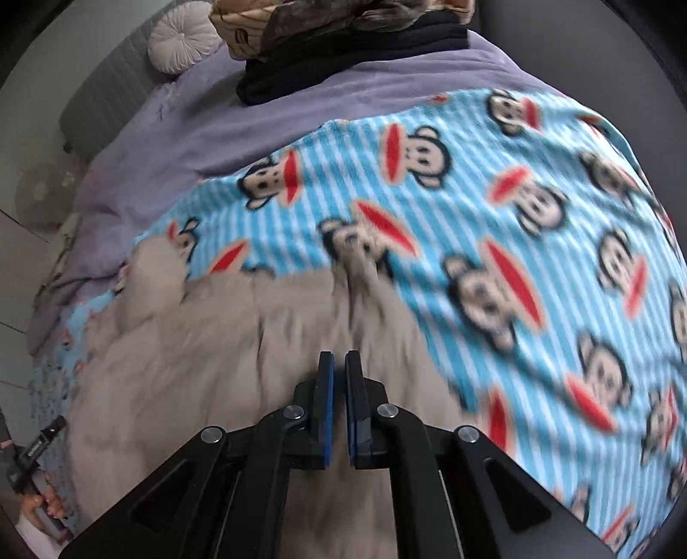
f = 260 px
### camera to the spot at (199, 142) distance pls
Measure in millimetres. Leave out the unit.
355

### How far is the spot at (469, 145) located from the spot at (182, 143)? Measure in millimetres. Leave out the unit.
493

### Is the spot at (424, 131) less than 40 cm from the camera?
Yes

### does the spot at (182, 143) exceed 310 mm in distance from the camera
Yes

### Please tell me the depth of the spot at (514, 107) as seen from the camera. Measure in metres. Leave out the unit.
0.185

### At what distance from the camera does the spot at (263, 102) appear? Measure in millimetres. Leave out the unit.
329

